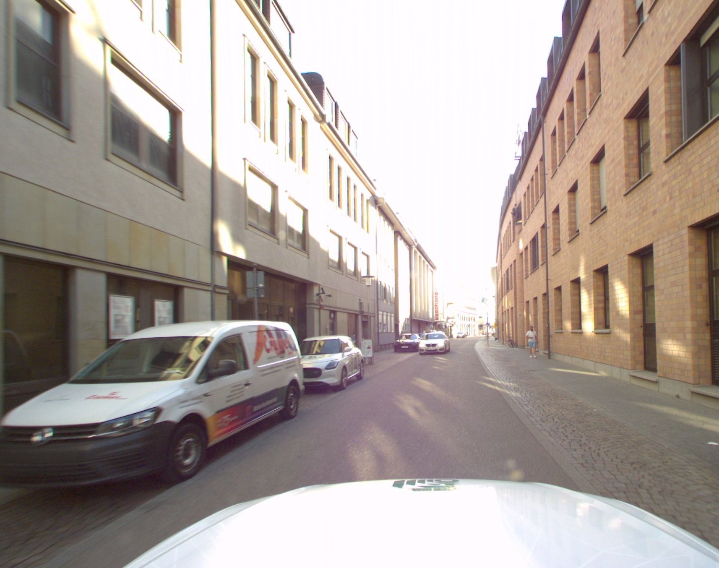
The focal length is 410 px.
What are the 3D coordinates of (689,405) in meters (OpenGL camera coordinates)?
(6.20, -2.22, -6.65)

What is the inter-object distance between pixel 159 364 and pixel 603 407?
7.72 metres

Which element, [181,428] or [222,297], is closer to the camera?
[181,428]

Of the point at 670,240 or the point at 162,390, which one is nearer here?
the point at 162,390

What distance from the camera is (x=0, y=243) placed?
677 cm

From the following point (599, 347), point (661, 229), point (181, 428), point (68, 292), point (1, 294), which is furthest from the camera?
point (599, 347)

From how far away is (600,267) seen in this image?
12.9 meters

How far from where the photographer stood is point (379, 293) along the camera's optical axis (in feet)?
106

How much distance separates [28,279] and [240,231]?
6.76m

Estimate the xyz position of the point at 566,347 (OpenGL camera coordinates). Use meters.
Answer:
(9.22, -2.75, -16.77)

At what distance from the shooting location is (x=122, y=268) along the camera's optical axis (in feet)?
29.5

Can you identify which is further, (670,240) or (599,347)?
(599,347)

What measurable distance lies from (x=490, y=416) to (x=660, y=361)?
5081 millimetres

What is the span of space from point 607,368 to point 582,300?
11.0 ft

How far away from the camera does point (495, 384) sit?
1048 centimetres

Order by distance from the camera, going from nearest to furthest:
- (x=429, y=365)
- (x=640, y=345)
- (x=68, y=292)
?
(x=68, y=292), (x=640, y=345), (x=429, y=365)

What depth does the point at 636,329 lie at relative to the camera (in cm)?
1005

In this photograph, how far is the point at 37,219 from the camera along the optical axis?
7.46 m

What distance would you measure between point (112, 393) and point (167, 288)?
6229 millimetres

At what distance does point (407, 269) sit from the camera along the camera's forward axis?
46110 millimetres

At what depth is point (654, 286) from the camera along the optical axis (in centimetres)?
863

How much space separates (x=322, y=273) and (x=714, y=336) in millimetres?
16707

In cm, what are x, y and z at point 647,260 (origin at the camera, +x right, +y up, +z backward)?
(788, 67, -1017)
